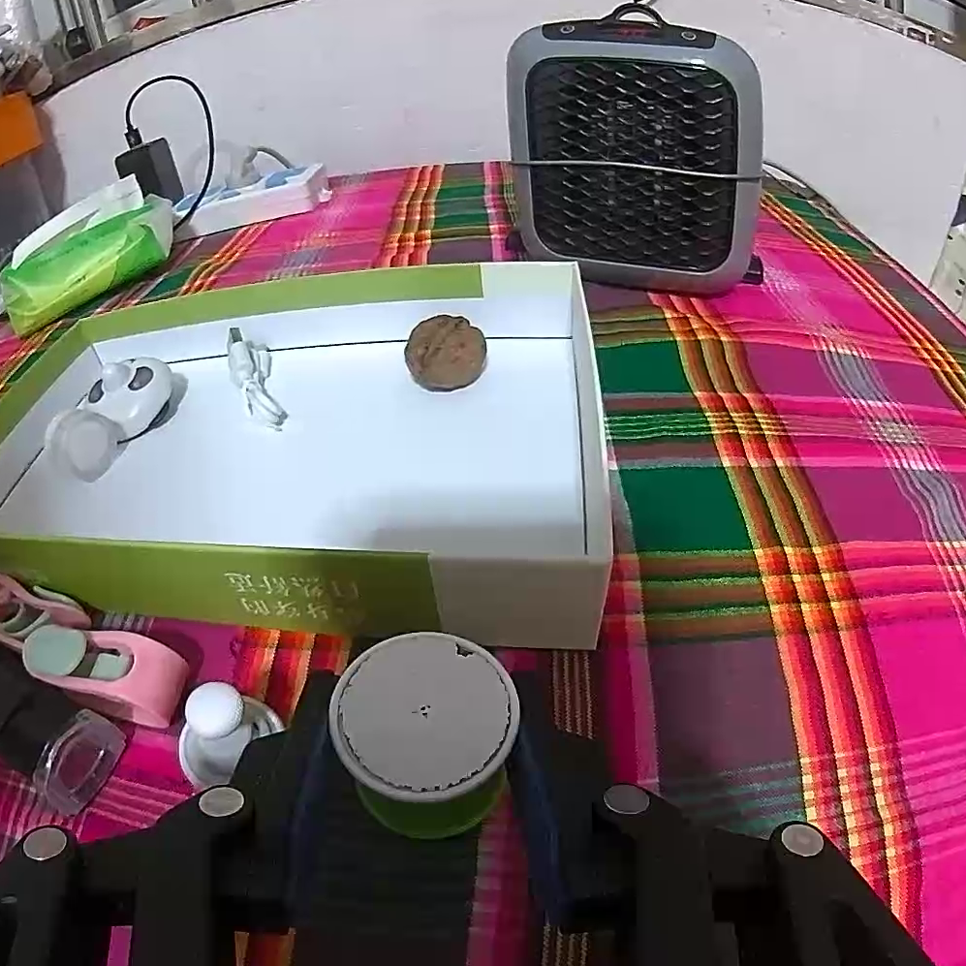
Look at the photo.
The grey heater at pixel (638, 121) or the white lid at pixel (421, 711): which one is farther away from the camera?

The grey heater.

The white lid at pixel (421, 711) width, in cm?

Approx. 3.4cm.

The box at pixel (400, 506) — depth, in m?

Approx. 0.181m.

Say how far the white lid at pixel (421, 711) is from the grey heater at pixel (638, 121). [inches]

Approx. 9.6in.

